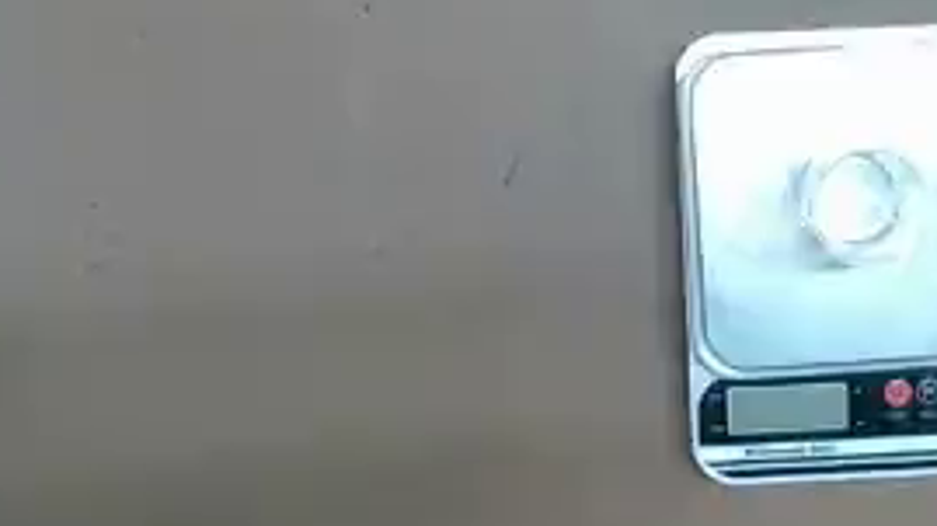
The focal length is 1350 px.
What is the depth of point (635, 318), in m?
0.626
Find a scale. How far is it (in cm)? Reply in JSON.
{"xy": [844, 193], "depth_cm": 59.4}
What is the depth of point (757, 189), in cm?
59.3
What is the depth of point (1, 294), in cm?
61.6
